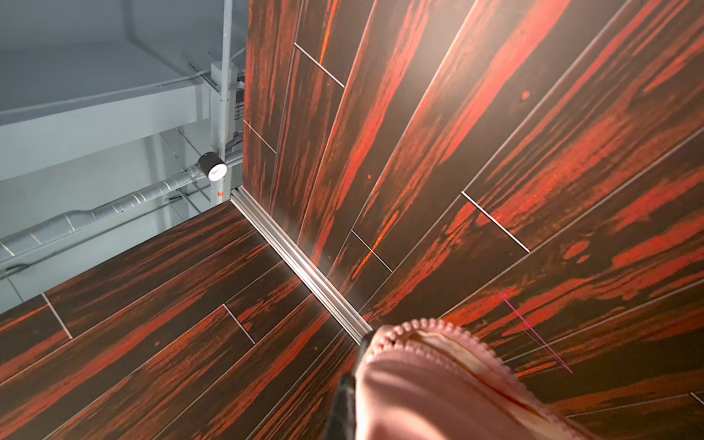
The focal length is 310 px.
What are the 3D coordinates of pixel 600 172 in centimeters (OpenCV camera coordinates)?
(25.6, -4.6, 31.2)

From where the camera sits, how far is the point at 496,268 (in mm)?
440

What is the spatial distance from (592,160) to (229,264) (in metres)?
0.715

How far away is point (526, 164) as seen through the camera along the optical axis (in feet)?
1.155

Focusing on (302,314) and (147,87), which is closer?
(302,314)

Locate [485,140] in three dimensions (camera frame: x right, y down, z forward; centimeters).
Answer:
(16.2, -9.0, 36.8)

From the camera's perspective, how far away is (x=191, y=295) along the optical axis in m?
0.679

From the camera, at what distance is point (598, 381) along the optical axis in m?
0.423

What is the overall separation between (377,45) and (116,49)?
102.19 inches

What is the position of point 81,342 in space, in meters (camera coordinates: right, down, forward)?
(-0.492, 0.209, 0.571)

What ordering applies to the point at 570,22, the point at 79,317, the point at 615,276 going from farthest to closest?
1. the point at 79,317
2. the point at 615,276
3. the point at 570,22

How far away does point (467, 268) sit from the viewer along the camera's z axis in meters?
0.475

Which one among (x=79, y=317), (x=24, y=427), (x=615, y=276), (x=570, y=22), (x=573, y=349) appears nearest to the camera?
(x=570, y=22)

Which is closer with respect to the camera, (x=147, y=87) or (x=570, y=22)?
(x=570, y=22)

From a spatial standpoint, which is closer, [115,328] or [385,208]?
[385,208]

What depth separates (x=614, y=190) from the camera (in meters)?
0.311

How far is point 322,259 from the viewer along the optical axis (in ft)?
2.446

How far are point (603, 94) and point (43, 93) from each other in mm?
2539

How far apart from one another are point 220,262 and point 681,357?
79.7 centimetres

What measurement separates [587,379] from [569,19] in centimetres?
43.2

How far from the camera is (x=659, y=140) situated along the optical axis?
274 mm

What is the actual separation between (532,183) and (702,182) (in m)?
0.135

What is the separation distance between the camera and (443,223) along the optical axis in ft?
1.520
